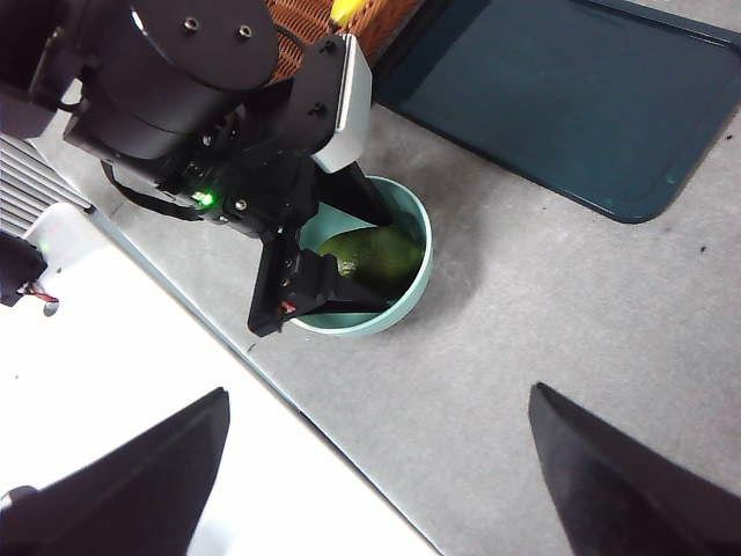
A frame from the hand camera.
1. Would you say the teal bowl at pixel (x=408, y=211) is left or right of the gripper? Tell me briefly.
Easy: right.
2. The teal bowl at pixel (x=408, y=211) — how far ahead of the fingertips along the approach axis? [centimetres] Tell me briefly.
The teal bowl at pixel (x=408, y=211) is 24.4 centimetres ahead.
